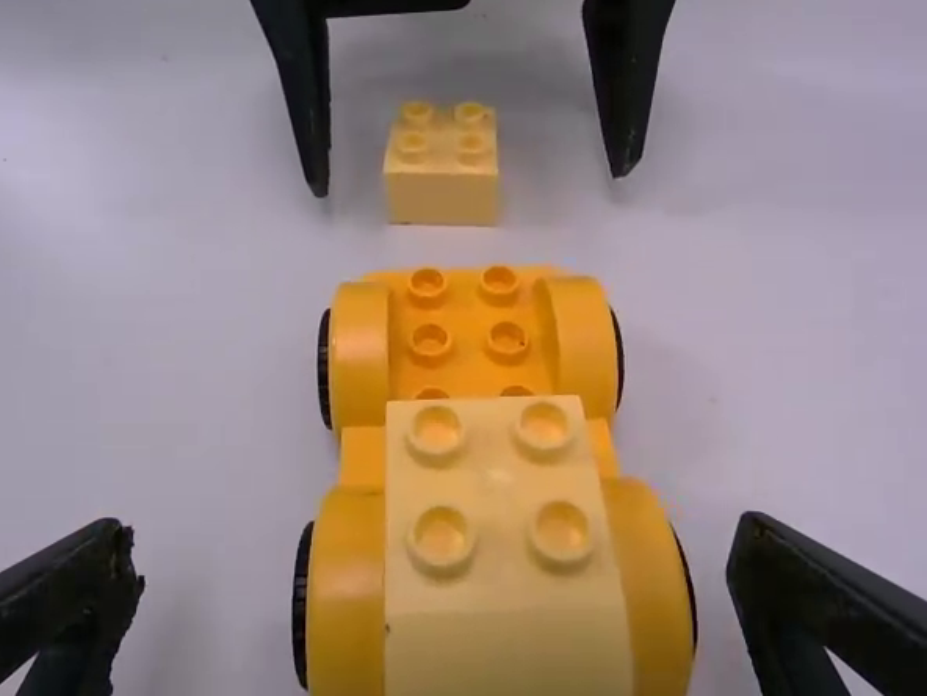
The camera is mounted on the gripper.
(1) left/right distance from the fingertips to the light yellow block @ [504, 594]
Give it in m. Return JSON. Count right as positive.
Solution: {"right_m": 0.010}
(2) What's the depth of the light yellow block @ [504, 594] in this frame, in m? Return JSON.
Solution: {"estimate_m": 0.081}
